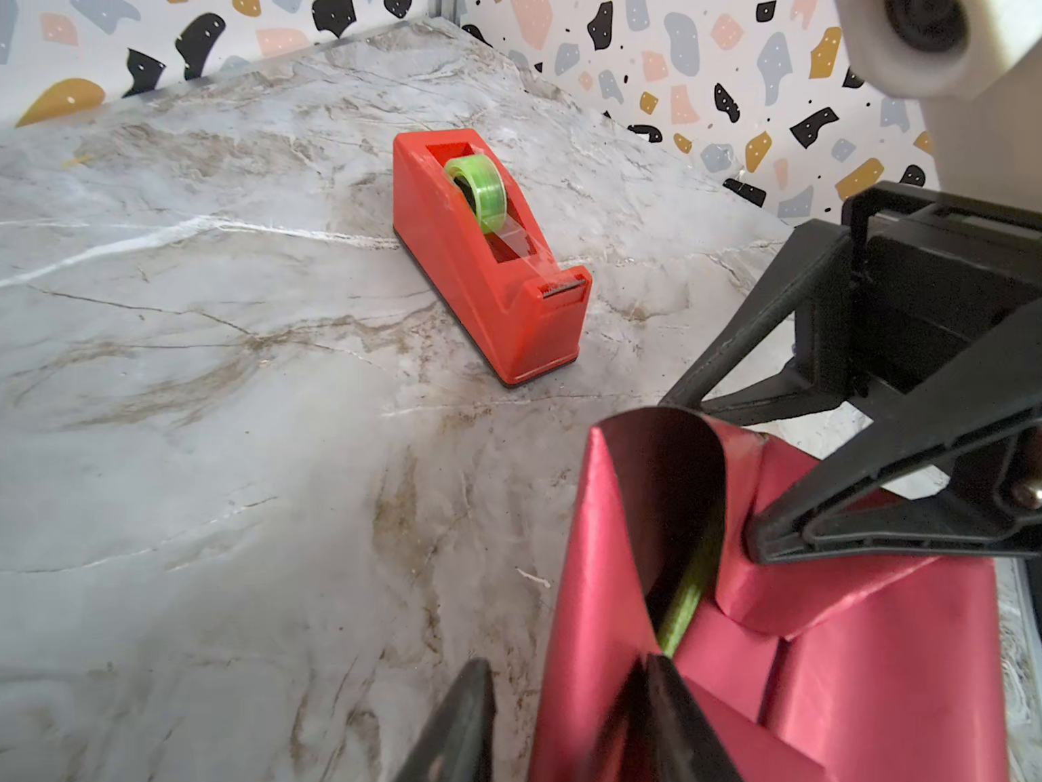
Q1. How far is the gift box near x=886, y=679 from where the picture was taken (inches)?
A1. About 5.3 in.

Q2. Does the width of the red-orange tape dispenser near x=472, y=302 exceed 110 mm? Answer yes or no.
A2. No

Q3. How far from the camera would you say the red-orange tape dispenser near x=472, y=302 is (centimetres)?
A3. Roughly 27.7 cm from the viewpoint.

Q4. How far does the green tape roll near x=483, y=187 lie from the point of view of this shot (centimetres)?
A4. Close to 26.3 cm.

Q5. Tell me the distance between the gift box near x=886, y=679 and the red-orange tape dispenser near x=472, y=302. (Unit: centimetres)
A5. Around 25.2 cm, point to point.

